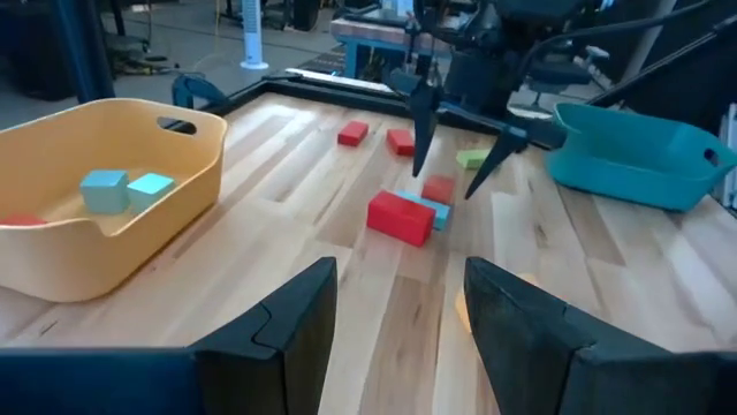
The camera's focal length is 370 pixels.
The lateral move that lines the hand up with the yellow bin located at column 70, row 257 is 0.202 meters left.
The fingertips would come level with the yellow bin located at column 70, row 257 after a forward move of 0.113 meters.
Distance from the claw tips to the small blue rectangular block located at column 441, row 209 is estimated at 0.288 meters.
For the fingertips to be even with the red block located at column 400, row 218, the arm must advance 0.233 meters.
